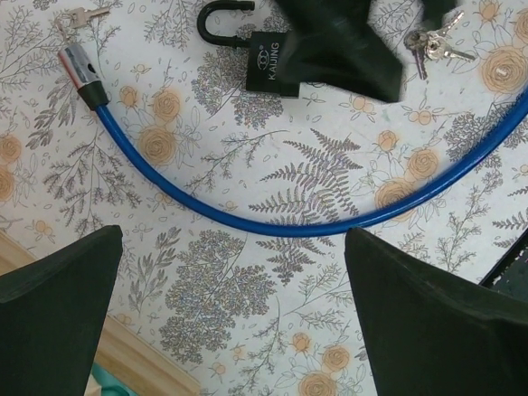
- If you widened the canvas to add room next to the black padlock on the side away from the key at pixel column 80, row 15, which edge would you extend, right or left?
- right
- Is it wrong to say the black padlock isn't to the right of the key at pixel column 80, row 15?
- yes
